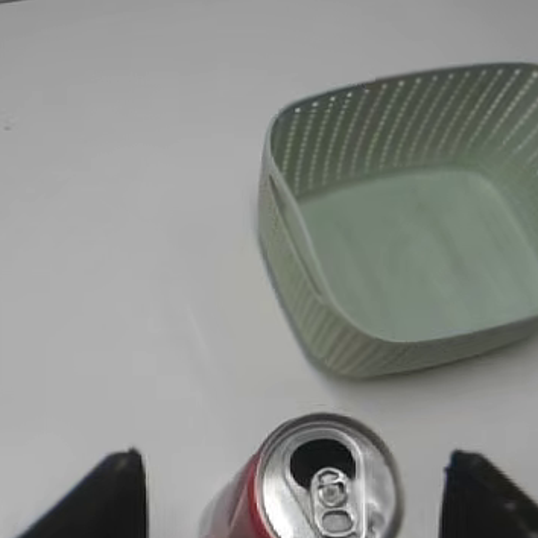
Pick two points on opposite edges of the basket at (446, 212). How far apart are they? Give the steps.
Actual size ≈ 15.8 cm
Edges: (422, 73), (491, 349)
Apparent size = √((491 - 422)² + (349 - 73)²) = 284 px
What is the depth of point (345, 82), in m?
0.525
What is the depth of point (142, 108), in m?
0.477
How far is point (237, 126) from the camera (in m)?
0.488
